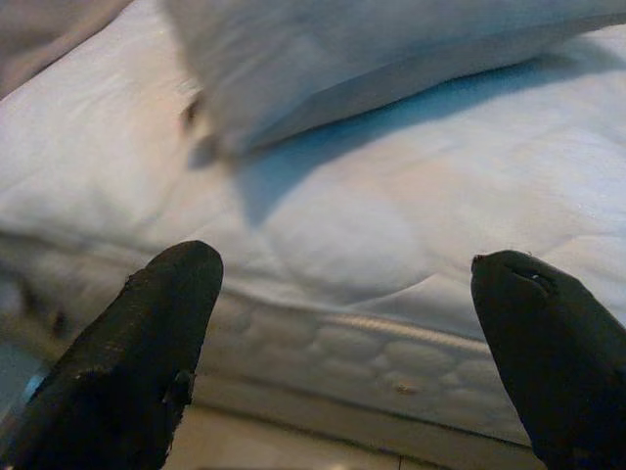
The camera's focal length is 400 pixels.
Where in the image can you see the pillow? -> (323,59)
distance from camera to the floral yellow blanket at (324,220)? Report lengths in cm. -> I can't spot any floral yellow blanket.
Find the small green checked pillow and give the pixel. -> I don't see the small green checked pillow anywhere in the frame.
